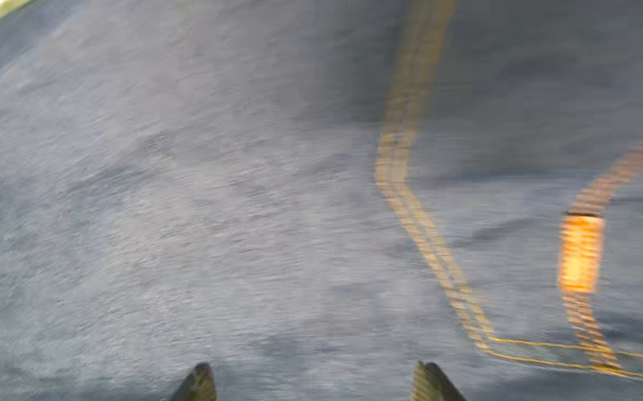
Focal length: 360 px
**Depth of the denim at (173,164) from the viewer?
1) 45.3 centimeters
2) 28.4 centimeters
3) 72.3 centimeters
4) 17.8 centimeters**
4

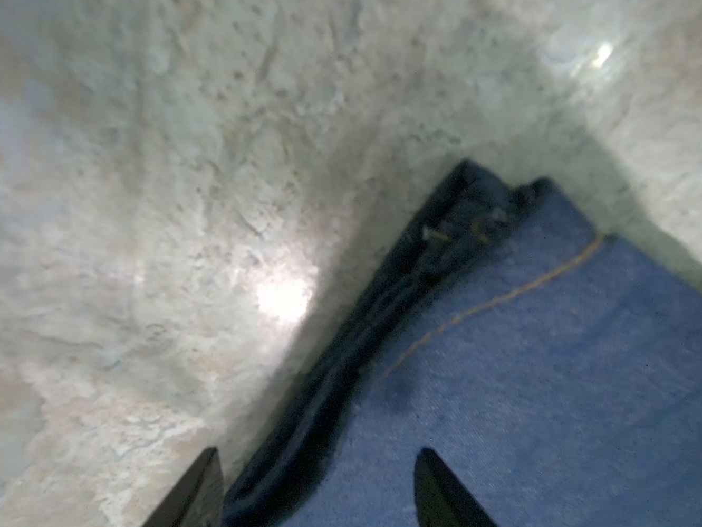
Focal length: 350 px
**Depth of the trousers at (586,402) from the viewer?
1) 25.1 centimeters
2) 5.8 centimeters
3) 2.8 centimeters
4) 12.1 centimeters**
4

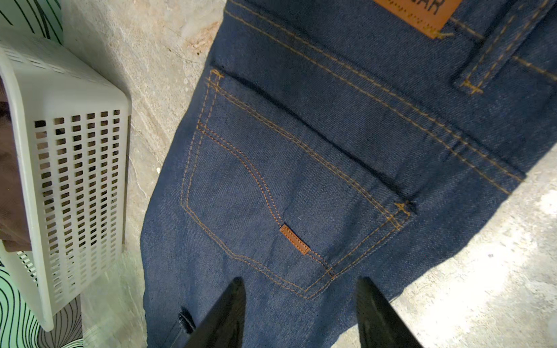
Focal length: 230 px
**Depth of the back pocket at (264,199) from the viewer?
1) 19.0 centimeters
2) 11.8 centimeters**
1

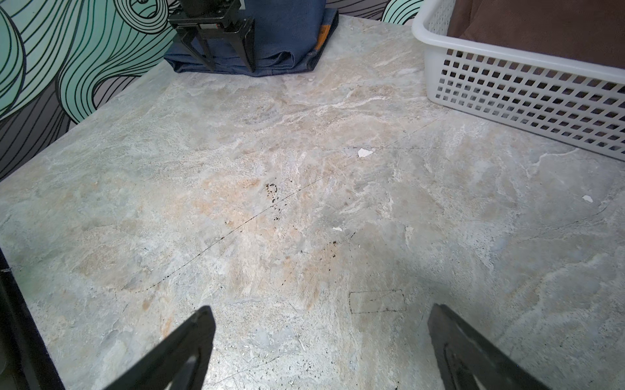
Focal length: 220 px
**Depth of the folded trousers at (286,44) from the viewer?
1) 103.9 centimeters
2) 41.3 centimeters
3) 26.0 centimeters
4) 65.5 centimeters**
2

